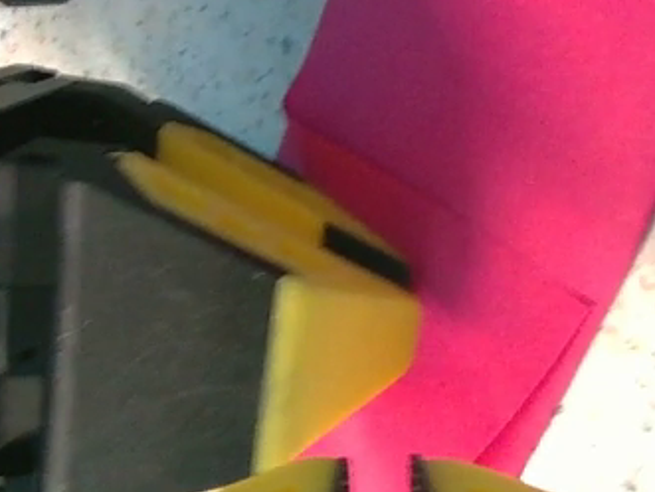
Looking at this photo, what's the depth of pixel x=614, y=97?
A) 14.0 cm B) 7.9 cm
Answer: A)
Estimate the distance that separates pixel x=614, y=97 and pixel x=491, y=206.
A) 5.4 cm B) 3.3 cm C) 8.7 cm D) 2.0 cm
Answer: B)
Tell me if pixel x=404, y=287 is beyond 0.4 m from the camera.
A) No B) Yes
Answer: A)
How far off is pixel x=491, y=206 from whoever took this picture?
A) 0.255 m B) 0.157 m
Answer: B)
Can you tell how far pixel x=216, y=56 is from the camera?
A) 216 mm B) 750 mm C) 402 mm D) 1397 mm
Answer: A)
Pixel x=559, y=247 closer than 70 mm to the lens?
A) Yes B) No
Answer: B)
